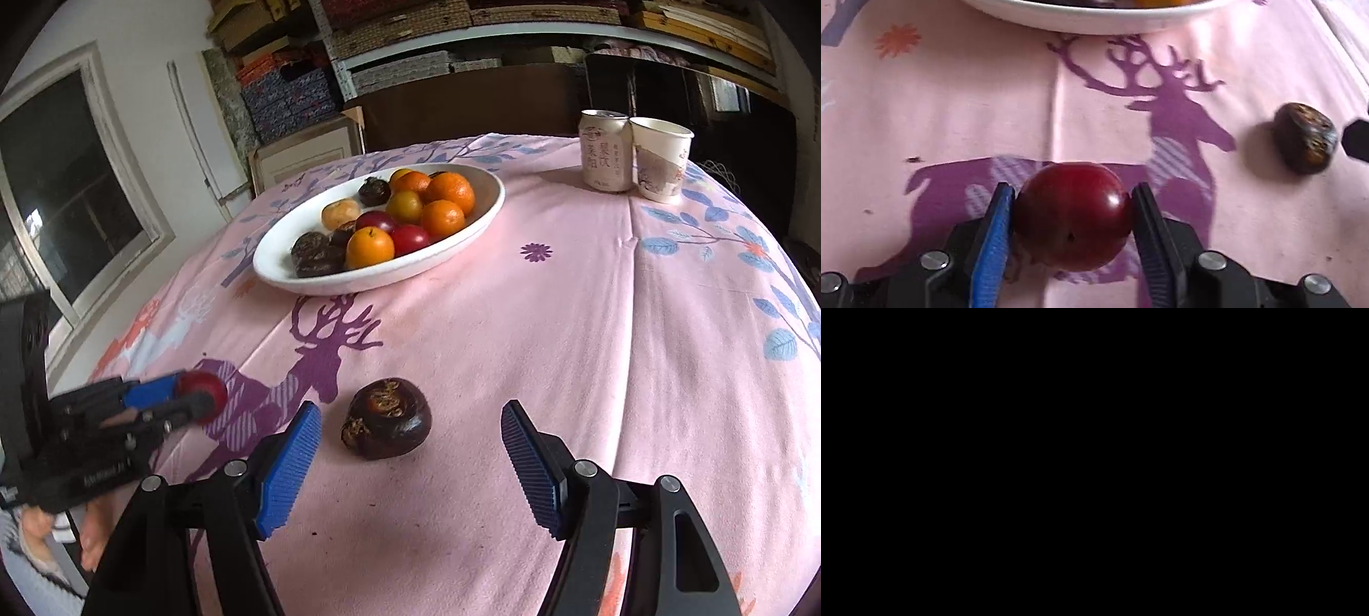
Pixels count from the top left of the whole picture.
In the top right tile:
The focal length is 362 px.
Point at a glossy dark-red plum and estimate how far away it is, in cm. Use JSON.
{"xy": [1074, 223], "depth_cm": 9.7}
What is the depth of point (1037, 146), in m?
0.170
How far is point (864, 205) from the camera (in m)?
0.141
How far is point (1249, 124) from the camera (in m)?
0.190
